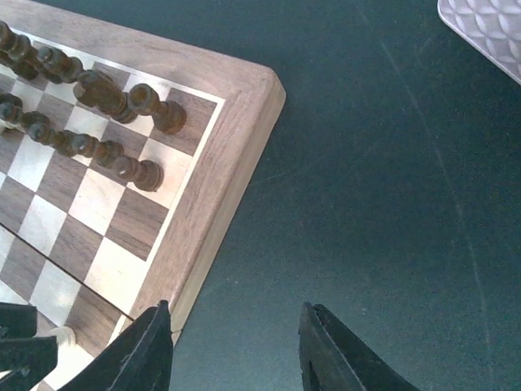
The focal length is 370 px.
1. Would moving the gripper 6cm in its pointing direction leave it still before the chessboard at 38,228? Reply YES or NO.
YES
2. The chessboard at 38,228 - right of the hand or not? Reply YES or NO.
NO
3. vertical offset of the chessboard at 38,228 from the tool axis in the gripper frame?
3.9cm down
